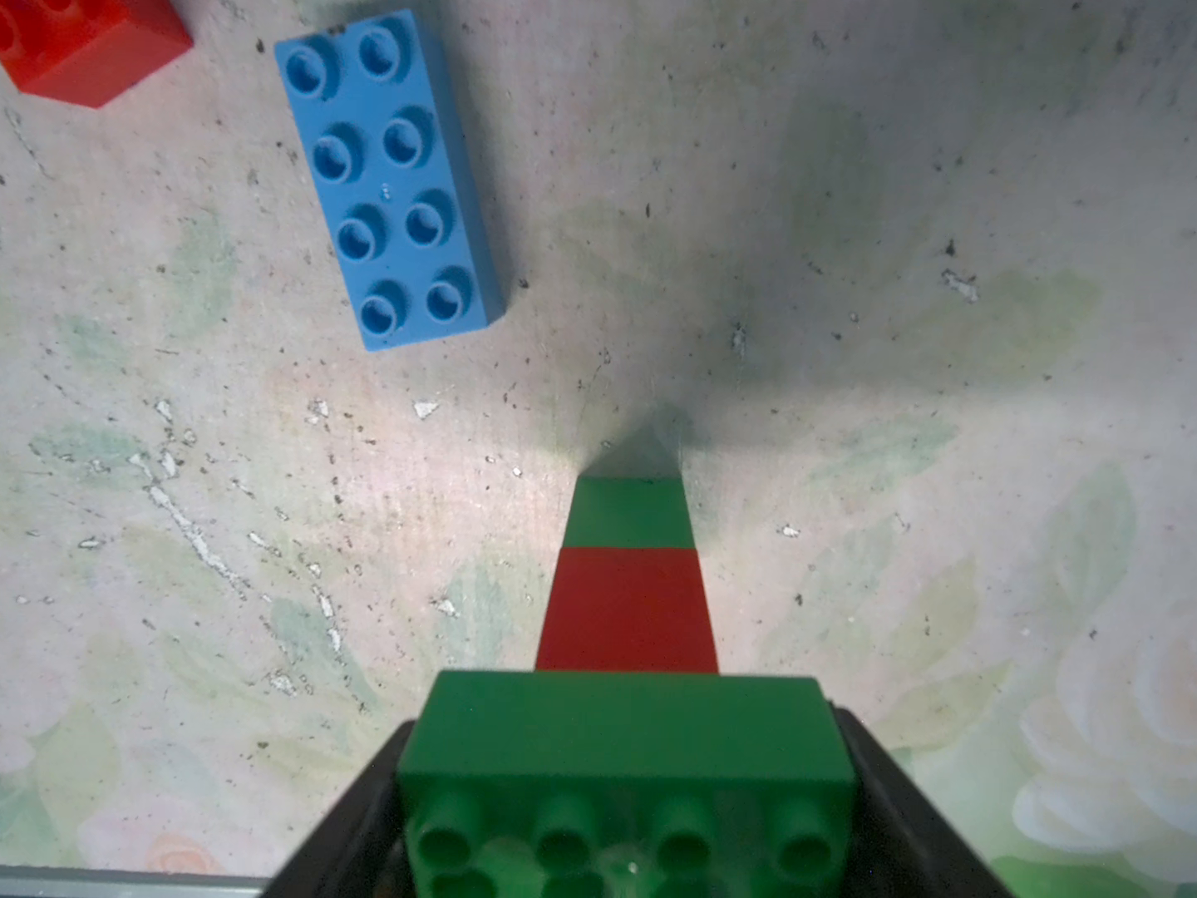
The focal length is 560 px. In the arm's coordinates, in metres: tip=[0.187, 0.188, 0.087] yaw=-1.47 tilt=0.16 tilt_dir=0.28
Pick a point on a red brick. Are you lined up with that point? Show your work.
Red brick: at (628, 607)
Going straight down, the gripper lands at: (614, 734)
Gap right in the image ≈ 0.003 m
Gap up in the image ≈ 0.007 m
Image right, in the arm's axes = (cos(yaw), sin(yaw)) = (cos(-1.47), sin(-1.47)) = (0.101, -0.995)
Image up, in the arm's axes = (-sin(yaw), cos(yaw)) = (0.995, 0.101)
Move = gap right × image right + gap up × image up = 0.003 × (0.101, -0.995) + 0.007 × (0.995, 0.101) = (0.007, -0.002) m
Target = tip + move = (0.187, 0.188) + (0.007, -0.002) = (0.194, 0.186) m
Distance to move = √(0.007² + (-0.002)²) = 0.007 m
Lined up (within 0.02 m)? 0.007 < 0.02, so yes
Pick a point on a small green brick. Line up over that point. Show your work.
Small green brick: at (630, 511)
Going straight down, the gripper lands at: (614, 734)
Gap right in the image ≈ 0.003 m
Gap up in the image ≈ 0.010 m
Image right, in the arm's axes = (cos(yaw), sin(yaw)) = (cos(-1.47), sin(-1.47)) = (0.101, -0.995)
Image up, in the arm's axes = (-sin(yaw), cos(yaw)) = (0.995, 0.101)
Move = gap right × image right + gap up × image up = 0.003 × (0.101, -0.995) + 0.010 × (0.995, 0.101) = (0.010, -0.002) m
Target = tip + move = (0.187, 0.188) + (0.010, -0.002) = (0.197, 0.186) m
Distance to move = √(0.010² + (-0.002)²) = 0.010 m
Lined up already (within 0.02 m)? 0.010 < 0.02, so yes
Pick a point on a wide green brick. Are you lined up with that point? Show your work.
Wide green brick: at (628, 730)
Going straight down, the gripper lands at: (614, 734)
Gap right in the image ≈ 0.003 m
Gap up in the image ≈ 0.016 m
Image right, in the arm's axes = (cos(yaw), sin(yaw)) = (cos(-1.47), sin(-1.47)) = (0.101, -0.995)
Image up, in the arm's axes = (-sin(yaw), cos(yaw)) = (0.995, 0.101)
Move = gap right × image right + gap up × image up = 0.003 × (0.101, -0.995) + 0.016 × (0.995, 0.101) = (0.016, -0.001) m
Target = tip + move = (0.187, 0.188) + (0.016, -0.001) = (0.203, 0.187) m
Distance to move = √(0.016² + (-0.001)²) = 0.016 m
Lined up (within 0.02 m)? 0.016 < 0.02, so yes
